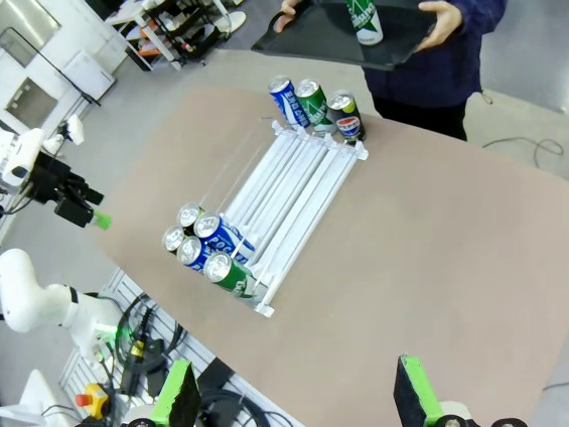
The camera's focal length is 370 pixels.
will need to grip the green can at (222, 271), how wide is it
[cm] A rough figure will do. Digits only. 5
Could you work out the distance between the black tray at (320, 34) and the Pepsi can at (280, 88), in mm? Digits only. 141
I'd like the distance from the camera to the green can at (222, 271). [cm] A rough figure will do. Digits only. 56
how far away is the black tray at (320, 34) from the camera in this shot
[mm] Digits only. 652
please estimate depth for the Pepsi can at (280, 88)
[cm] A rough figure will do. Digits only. 71
